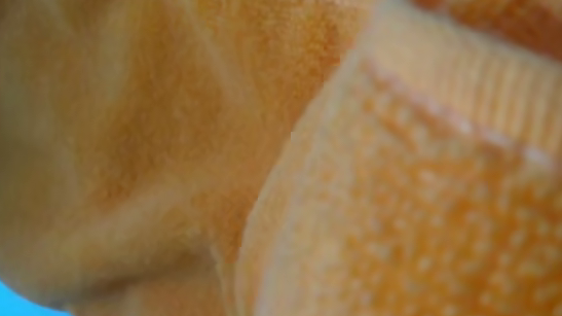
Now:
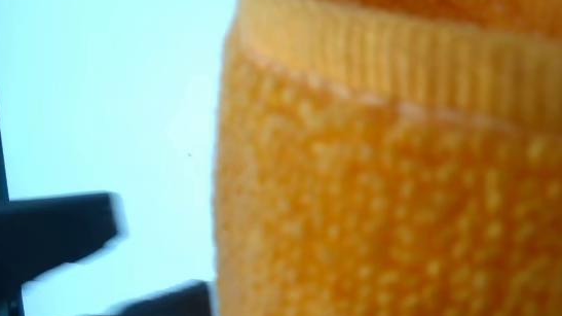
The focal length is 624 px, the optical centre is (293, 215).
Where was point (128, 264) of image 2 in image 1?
out of view
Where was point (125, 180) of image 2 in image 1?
out of view
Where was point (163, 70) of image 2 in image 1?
out of view
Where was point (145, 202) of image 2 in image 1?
out of view
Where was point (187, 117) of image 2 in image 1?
out of view
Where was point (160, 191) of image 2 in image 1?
out of view
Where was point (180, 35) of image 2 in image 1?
out of view
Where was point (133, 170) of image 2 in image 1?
out of view
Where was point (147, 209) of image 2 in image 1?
out of view
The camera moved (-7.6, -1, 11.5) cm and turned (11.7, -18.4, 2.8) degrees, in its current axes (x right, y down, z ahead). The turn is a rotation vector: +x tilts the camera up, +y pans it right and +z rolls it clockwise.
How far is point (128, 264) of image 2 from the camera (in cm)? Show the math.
Match in image 1: out of view, so can't triangulate
Depth by eye ≈ 34.5 cm
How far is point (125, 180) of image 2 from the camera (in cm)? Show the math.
Match in image 1: out of view, so can't triangulate
Depth by eye ≈ 32.3 cm
